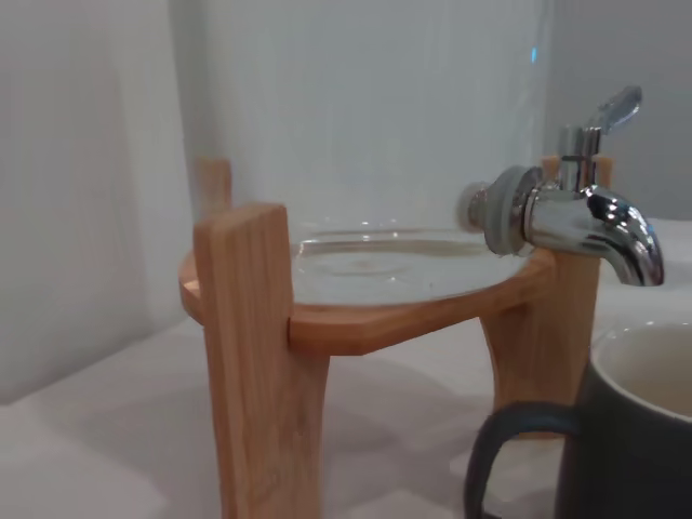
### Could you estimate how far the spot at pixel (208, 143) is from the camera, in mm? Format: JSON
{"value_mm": 245}

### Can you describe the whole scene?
A clear container with a shiny metal faucet sits on a wooden stand on a white surface. A dark mug with a pale inside is at the lower right, near the faucet. The background is plain and light grey.

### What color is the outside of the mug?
Dark grey or black

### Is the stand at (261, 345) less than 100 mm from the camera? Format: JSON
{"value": false}

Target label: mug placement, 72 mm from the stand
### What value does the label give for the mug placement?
The label gives a value of 72 mm.

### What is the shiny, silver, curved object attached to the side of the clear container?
It is a metal faucet for dispensing liquid.

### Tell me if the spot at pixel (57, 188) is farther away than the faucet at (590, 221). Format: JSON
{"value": true}

